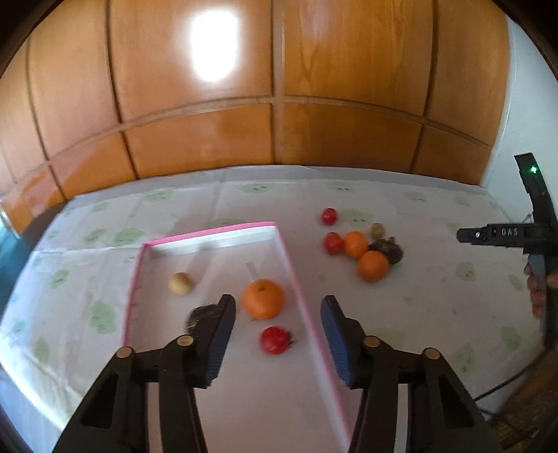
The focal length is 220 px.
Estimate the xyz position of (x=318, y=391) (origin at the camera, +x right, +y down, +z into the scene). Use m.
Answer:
(0.038, 0.137, 0.160)

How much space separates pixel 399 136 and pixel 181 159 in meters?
0.552

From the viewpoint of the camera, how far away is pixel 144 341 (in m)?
0.185

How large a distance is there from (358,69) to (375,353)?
504 mm

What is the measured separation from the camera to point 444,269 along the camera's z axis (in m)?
0.265

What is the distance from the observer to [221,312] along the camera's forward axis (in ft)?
0.316

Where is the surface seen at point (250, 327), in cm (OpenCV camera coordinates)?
(-2.7, 8.7, 20.8)

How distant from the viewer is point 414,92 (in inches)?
13.41

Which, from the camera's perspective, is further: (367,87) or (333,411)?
(367,87)

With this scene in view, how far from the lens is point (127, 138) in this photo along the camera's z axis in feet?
1.274

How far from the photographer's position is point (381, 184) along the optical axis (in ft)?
1.407

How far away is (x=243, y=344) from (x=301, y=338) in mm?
58

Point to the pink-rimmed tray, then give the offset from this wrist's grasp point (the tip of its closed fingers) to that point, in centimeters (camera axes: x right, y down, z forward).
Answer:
(209, 233), offset (-8.8, -4.6, 14.1)

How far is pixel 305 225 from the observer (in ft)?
1.071

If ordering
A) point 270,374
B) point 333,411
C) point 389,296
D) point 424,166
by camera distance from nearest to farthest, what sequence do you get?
point 333,411
point 270,374
point 389,296
point 424,166

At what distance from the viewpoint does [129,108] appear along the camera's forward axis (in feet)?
1.108

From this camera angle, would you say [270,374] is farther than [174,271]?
No

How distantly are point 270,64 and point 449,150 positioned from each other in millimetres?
547
